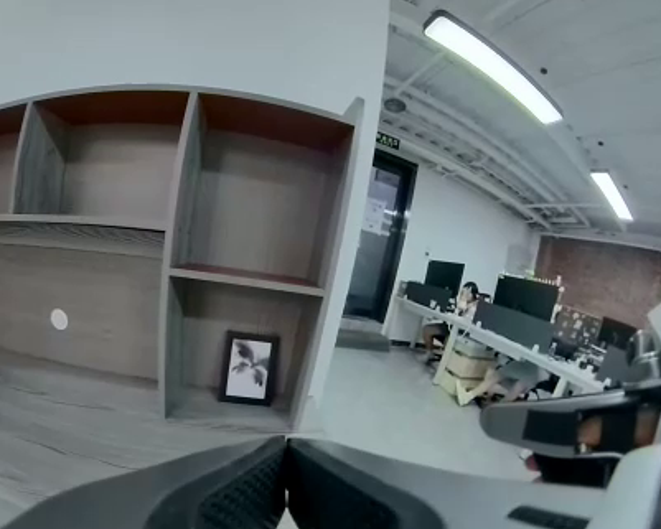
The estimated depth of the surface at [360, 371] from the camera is 251 cm.
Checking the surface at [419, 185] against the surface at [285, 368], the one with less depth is the surface at [285, 368].
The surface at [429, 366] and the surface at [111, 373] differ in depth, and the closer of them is the surface at [111, 373].
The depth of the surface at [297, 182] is 50 cm.
